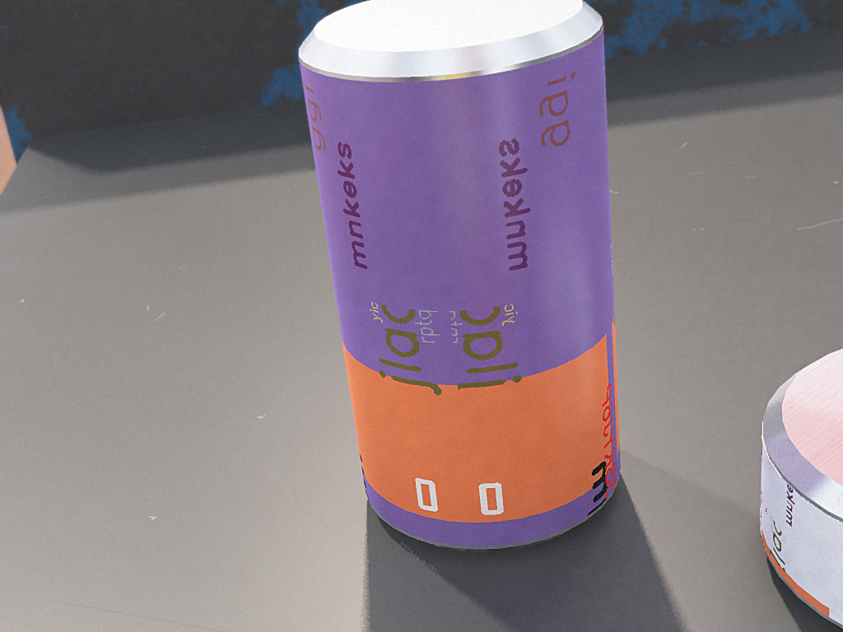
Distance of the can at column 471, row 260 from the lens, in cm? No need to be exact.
Approx. 25 cm.

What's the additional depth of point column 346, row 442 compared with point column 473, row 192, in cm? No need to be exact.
Approx. 10 cm.

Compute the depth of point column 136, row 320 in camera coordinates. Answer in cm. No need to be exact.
Approx. 43 cm.

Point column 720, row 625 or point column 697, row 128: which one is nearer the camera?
Point column 720, row 625.

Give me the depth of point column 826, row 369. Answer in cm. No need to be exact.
Approx. 28 cm.

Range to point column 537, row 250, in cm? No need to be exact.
Approx. 25 cm.

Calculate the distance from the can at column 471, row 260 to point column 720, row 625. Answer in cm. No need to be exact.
Approx. 9 cm.

